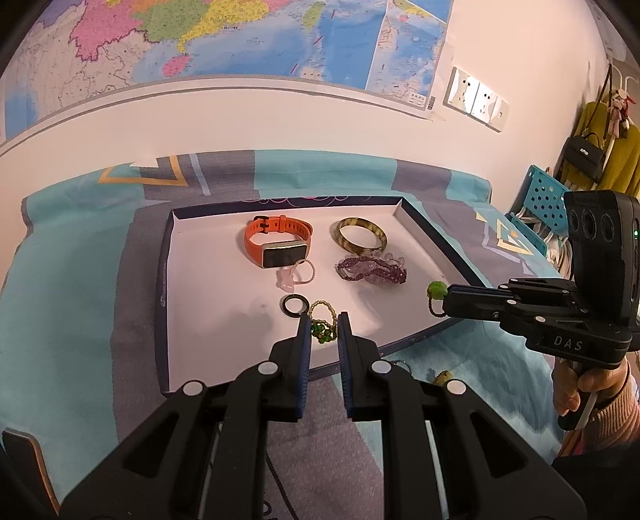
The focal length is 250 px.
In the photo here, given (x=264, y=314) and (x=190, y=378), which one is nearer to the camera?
(x=190, y=378)

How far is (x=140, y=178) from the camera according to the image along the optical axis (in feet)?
0.86

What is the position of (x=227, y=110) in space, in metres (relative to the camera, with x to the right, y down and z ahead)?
(-0.128, -0.200, 0.272)

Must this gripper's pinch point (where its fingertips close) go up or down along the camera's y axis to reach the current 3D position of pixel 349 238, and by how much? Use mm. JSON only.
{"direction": "up", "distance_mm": 58}

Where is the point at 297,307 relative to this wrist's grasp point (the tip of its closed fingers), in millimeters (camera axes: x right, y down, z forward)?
(-20, 6, 70)

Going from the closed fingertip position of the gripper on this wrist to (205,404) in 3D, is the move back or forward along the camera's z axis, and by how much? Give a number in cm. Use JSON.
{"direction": "back", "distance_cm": 6.9}

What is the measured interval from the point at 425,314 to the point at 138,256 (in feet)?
0.96

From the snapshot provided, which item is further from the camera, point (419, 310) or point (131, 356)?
point (419, 310)

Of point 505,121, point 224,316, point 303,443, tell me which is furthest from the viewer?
point 505,121

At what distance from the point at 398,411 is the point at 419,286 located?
20.8cm

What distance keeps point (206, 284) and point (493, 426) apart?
21.5 cm

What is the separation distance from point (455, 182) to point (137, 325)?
2.034 ft

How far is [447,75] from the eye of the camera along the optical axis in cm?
32.2

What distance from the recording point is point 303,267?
23.5 cm

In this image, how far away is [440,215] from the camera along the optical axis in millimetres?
379

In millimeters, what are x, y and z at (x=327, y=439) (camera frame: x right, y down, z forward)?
(3, 118, 129)

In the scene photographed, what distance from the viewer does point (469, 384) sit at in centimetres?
17.1

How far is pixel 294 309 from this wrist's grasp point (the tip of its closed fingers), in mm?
72

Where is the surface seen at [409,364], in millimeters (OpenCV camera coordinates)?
(72, 87, 179)

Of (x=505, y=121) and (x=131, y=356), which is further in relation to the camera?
(x=505, y=121)

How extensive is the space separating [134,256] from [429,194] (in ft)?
1.72

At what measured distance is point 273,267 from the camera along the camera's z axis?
0.742 feet

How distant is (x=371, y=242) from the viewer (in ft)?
0.94

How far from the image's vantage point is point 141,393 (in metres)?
0.12

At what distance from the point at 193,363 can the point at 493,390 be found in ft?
0.85

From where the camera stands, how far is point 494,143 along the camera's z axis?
1.585 feet

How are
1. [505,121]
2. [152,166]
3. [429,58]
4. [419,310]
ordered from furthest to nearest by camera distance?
[505,121], [429,58], [152,166], [419,310]
